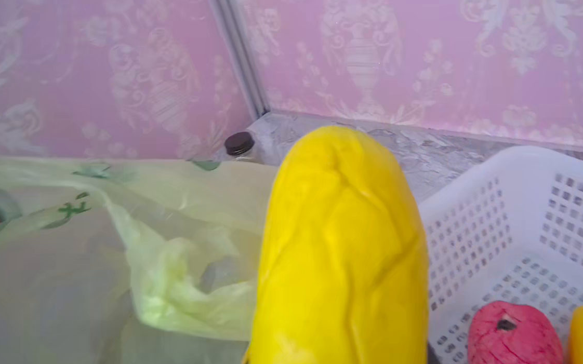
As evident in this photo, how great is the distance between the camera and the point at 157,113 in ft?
2.436

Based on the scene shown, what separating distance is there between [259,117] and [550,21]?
66.1cm

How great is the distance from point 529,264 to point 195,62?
0.707 m

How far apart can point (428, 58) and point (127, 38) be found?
21.47 inches

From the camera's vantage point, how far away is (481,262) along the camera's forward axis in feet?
1.156

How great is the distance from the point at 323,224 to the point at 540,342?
26.1 cm

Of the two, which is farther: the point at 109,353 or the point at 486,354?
the point at 109,353

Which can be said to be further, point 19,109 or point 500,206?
point 19,109

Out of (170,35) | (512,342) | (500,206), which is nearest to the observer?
(512,342)

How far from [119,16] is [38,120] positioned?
0.690 ft

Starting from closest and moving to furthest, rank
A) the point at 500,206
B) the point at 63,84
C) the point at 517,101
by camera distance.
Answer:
the point at 500,206
the point at 517,101
the point at 63,84

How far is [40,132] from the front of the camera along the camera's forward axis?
0.615 metres

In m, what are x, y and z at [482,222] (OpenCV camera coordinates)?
(0.199, 0.039, 0.344)

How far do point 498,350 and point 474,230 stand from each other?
118mm

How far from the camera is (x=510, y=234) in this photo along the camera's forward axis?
36.1 cm

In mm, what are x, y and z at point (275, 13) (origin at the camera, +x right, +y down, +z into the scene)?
(-31, -335, 719)

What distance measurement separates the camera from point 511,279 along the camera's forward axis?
0.348 meters

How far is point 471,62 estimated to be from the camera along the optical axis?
50.8cm

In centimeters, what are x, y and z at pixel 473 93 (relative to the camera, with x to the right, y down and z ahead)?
(30.4, -13.8, 53.6)

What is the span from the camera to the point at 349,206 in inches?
2.94

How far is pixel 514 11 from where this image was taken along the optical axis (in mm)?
430

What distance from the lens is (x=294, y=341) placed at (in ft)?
0.211

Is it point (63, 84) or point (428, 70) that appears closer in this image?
point (428, 70)
